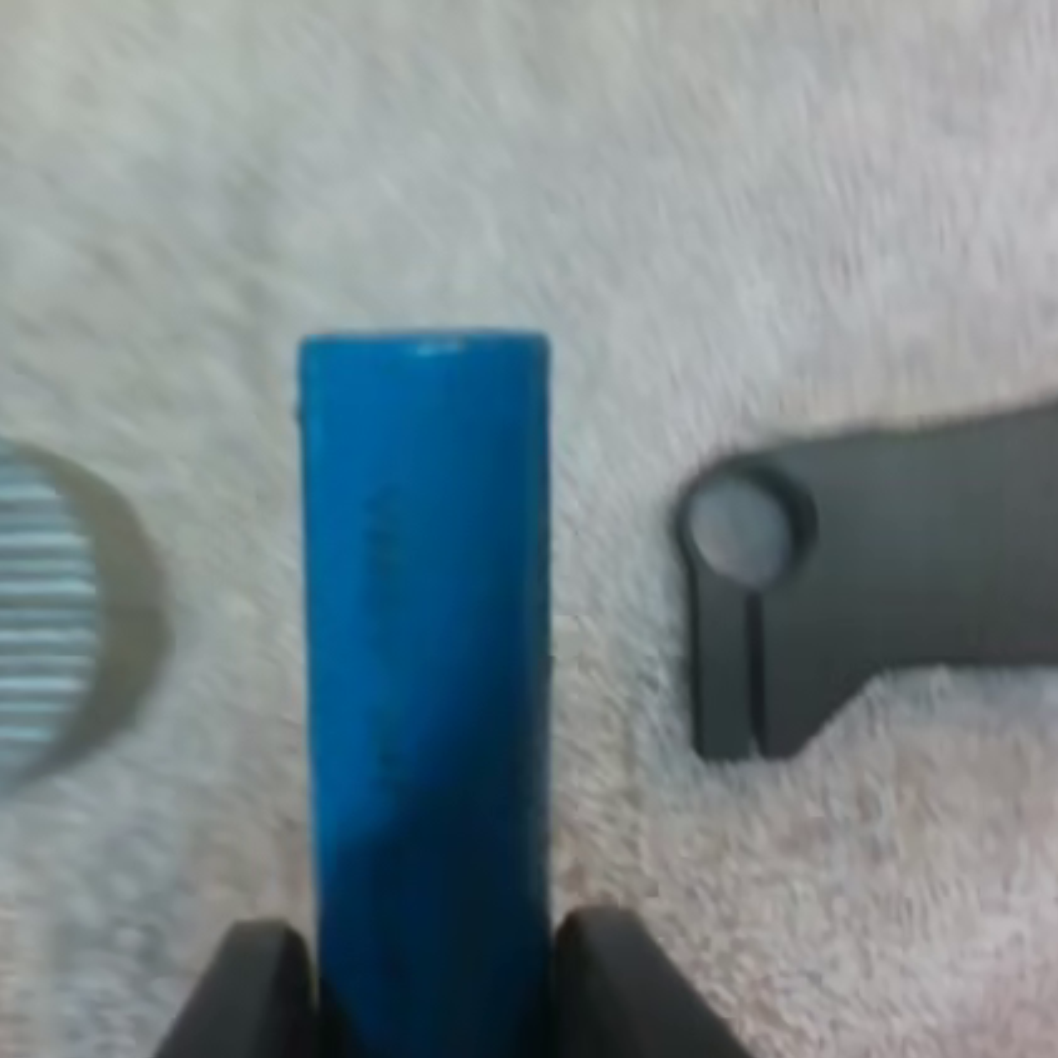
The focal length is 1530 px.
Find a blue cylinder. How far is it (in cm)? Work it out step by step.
Location: (423, 423)
Edge pixels: (310, 737), (546, 734)
Span in pixels = √((546 - 310)² + (737 - 734)²) = 236 px
Actual span ≈ 1.4 cm
Distance = focal length · actual span / span in pixels = 1530 · 1.4 / 236 = 9.1 cm
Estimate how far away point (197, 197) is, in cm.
22.1
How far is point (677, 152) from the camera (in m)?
0.210
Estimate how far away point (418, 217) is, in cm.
21.6
